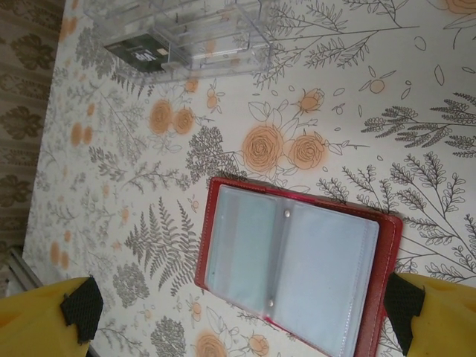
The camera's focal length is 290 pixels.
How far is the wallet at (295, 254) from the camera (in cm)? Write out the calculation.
Physical size ~ 10.1 cm
Edges: (280, 327), (308, 196)
Apparent size = sqrt((308 - 280)**2 + (327 - 196)**2) = 134 px
Distance = focal length * physical size / apparent size = 290 * 10.1 / 134 = 21.9 cm
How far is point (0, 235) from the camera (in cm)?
59.4
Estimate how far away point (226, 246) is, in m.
0.250
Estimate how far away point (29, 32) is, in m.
0.555
